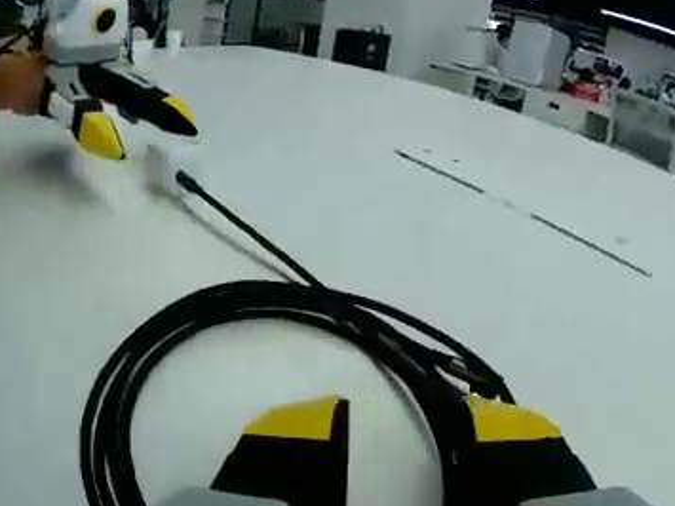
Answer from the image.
Input: I'd like to know how much farther pixel (527, 82) is than pixel (381, 109) from where the camera is. In cm, please. Answer in a sentence.
Output: Pixel (527, 82) sits 143.0 centimeters further back.
Input: Report the point-to-point distance between pixel (527, 82) and pixel (206, 368). In cm, please. Answer in a sentence.
Output: I'd say 250.0 centimeters.
Input: Of the two, pixel (634, 147) and pixel (578, 234), which is closest to the camera? Answer in a sentence.
Output: Pixel (578, 234) is closest.
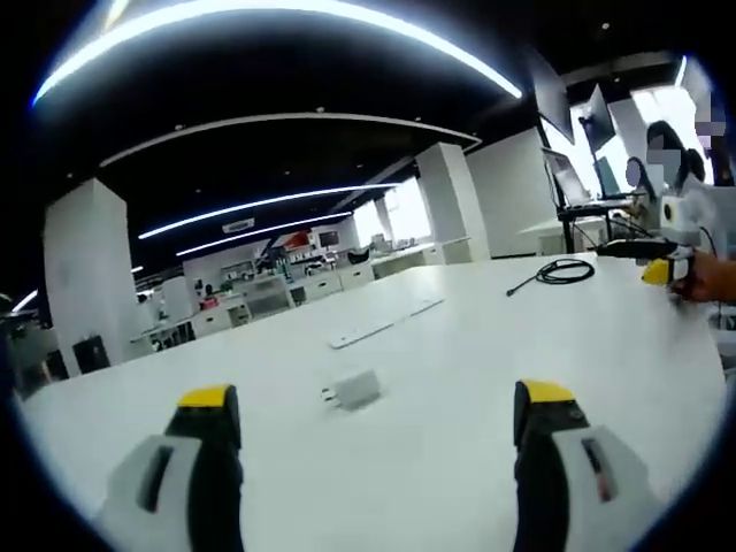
Input: I'd like to know how much farther pixel (484, 192) is than pixel (458, 168) from where the camera is. In cm, please. Answer in a sentence.
Output: Pixel (484, 192) sits 66.3 centimeters further back.
Input: Report the point-to-point distance between pixel (368, 286) and pixel (465, 224). In cm, please. Answer in a sentence.
Output: I'd say 370.5 centimeters.
Input: Of the two, pixel (368, 286) and pixel (307, 181), which is closest to the camera? Answer in a sentence.
Output: Pixel (368, 286) is closest.
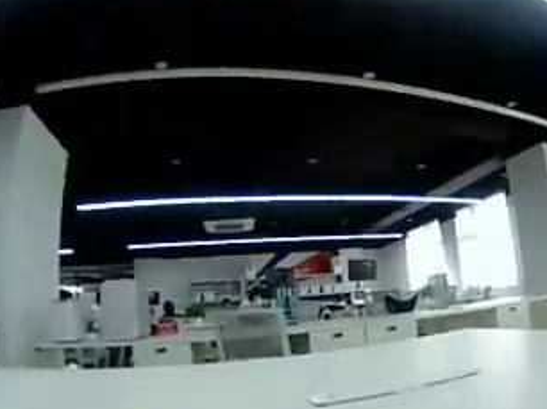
Input: I'd like to know how much farther pixel (290, 249) is than pixel (127, 197) from where the camera is. In cm, please. Answer in a sentence.
Output: Pixel (290, 249) sits 104.6 centimeters further back.
Input: Report the point-to-point distance between pixel (413, 188) and pixel (372, 158). In cm, please. Answer in a sentence.
Output: I'd say 130.8 centimeters.
Input: Of the two, pixel (231, 338) and pixel (406, 124), which is closest to the camera? Answer in a sentence.
Output: Pixel (231, 338) is closest.
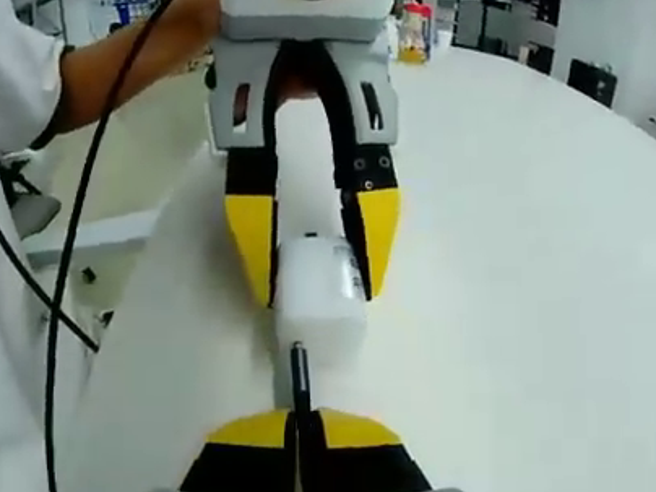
Input: I'd like to know how much farther pixel (419, 216) is than pixel (276, 401) from where the camera is. In cm, please. Answer in a sentence.
Output: Pixel (419, 216) sits 10.9 centimeters further back.
Input: Report the point-to-point distance between pixel (466, 156) and pixel (276, 401). In cm, please. Answer in a sentence.
Output: I'd say 30.4 centimeters.
Input: Of the two, pixel (143, 223) and pixel (371, 133), which is closest to the camera? Answer in a sentence.
Output: Pixel (371, 133) is closest.
